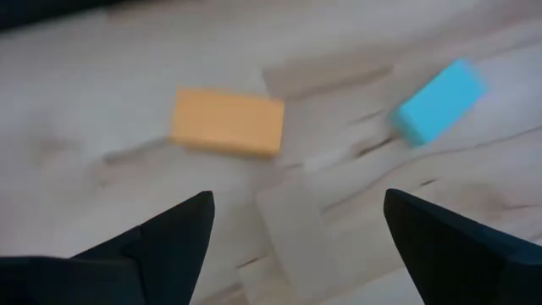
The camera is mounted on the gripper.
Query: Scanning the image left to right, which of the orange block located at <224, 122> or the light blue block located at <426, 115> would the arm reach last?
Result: the light blue block
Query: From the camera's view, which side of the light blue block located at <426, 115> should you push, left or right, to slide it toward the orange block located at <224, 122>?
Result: right
